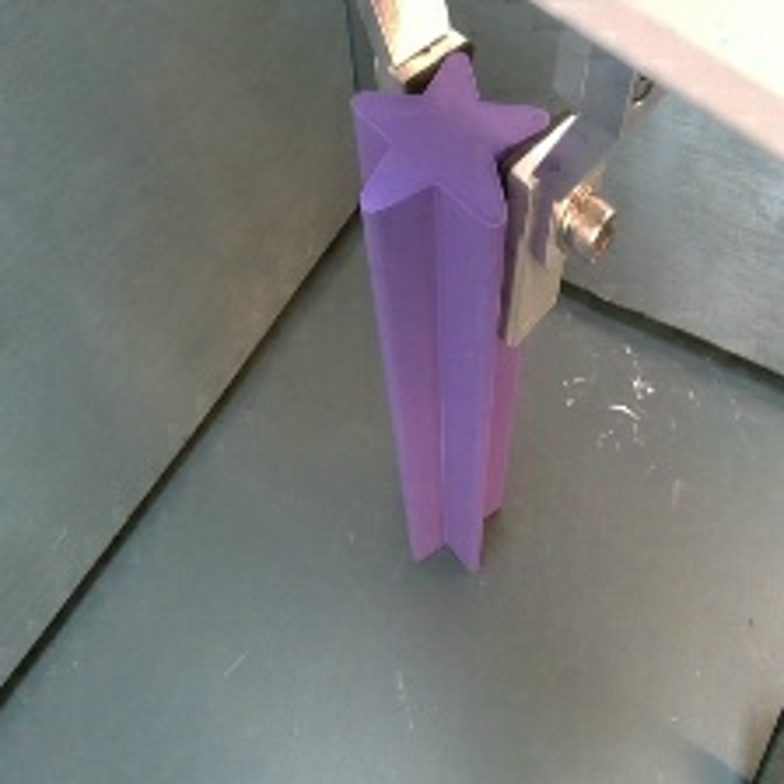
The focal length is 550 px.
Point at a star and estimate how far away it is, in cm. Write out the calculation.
Location: (446, 138)
Edges: (444, 193), (456, 54)
Apparent span = sqrt((456 - 444)^2 + (193 - 54)^2) = 140 px
Physical span ≈ 3.3 cm
Depth = focal length * physical span / apparent span = 550 * 3.3 / 140 = 13.0 cm
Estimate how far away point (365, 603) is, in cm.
22.4
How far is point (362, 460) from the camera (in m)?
0.26
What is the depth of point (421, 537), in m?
0.22
